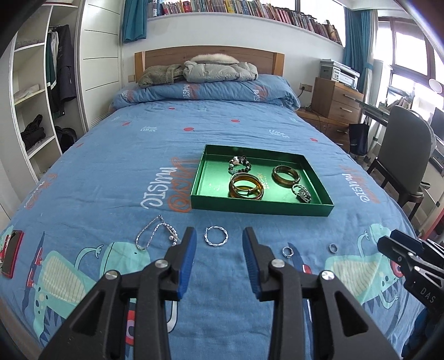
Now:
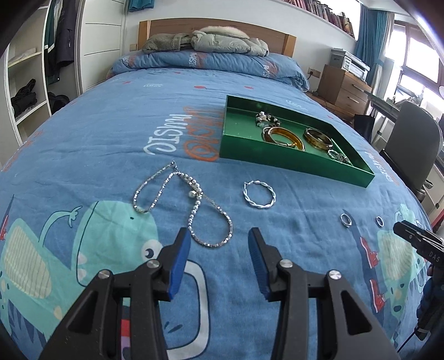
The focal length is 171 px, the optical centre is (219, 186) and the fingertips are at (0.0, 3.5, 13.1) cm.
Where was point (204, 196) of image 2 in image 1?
[178, 239]
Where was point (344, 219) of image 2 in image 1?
[286, 251]
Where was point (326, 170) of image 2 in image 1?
[278, 210]
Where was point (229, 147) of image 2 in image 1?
[196, 202]
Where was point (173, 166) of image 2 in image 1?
[160, 217]
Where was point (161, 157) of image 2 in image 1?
[153, 211]
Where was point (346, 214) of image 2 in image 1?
[289, 247]
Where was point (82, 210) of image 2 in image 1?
[104, 247]
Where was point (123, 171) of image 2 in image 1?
[128, 221]
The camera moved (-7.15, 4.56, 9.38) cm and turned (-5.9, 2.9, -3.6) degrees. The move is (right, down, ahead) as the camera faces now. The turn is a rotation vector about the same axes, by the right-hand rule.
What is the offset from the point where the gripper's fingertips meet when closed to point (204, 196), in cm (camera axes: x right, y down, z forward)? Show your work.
In image 1: (178, 239)
Lens distortion: too large to triangulate
Depth ≈ 18.4 cm
Right of the camera = (x − centre x) × depth / focal length = (204 − 219) × 18.4 / 171 = -1.6 cm
Down from the camera = (y − centre y) × depth / focal length = (196 − 186) × 18.4 / 171 = 1.1 cm
From the fingertips = (right, down, depth) − fingertips = (-1.6, 1.1, 18.4) − (0.0, 3.5, 13.1) = (-1.6, -2.4, 5.3) cm
If I closed now, would that point be between the fingertips? no
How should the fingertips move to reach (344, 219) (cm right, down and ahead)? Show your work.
In image 1: (286, 251)
Lens distortion: too large to triangulate
Depth ≈ 18.0 cm
Right of the camera ≈ 16.6 cm
Down from the camera ≈ 4.3 cm
From the fingertips = (right, down, depth) − fingertips = (16.6, 4.3, 18.0) − (0.0, 3.5, 13.1) = (16.6, 0.8, 4.9) cm
If I closed now, would that point be between the fingertips? no
